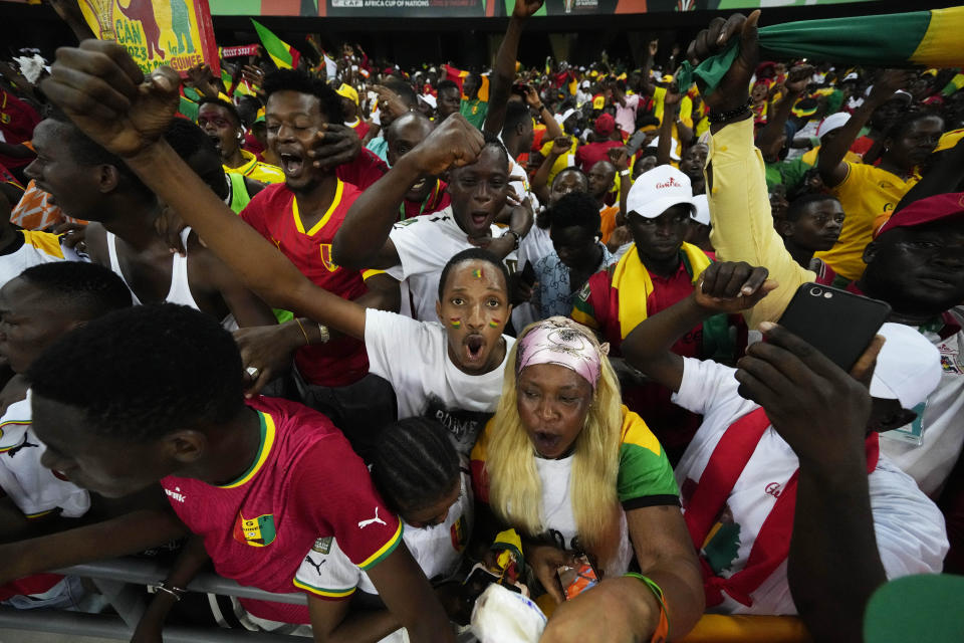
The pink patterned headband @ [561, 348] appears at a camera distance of 43.1 inches.
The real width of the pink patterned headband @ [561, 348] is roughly 3.9 inches.
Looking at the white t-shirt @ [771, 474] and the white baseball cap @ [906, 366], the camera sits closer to the white baseball cap.
